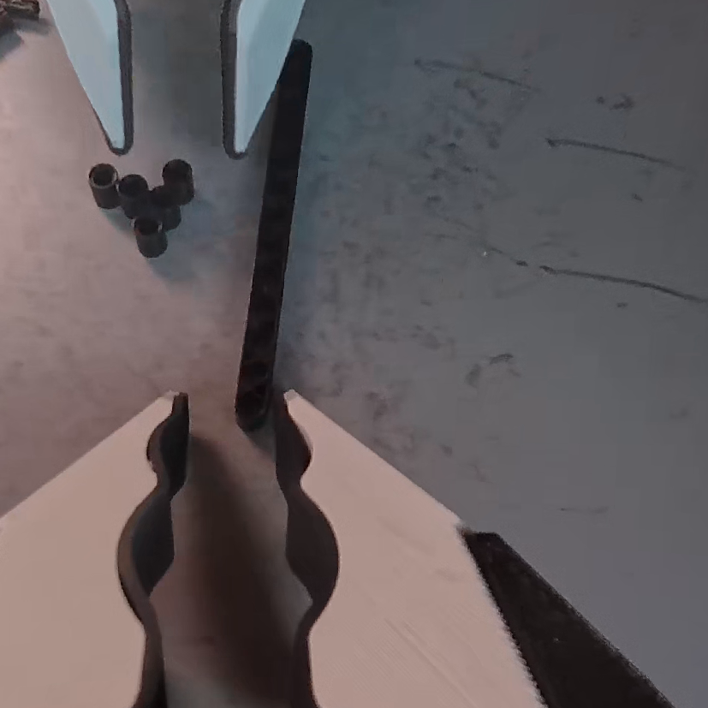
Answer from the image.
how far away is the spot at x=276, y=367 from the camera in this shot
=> 0.164 meters.
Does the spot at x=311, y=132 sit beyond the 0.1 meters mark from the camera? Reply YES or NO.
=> YES.
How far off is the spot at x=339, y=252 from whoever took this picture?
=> 0.179 meters.
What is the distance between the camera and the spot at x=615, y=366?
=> 0.176 meters.
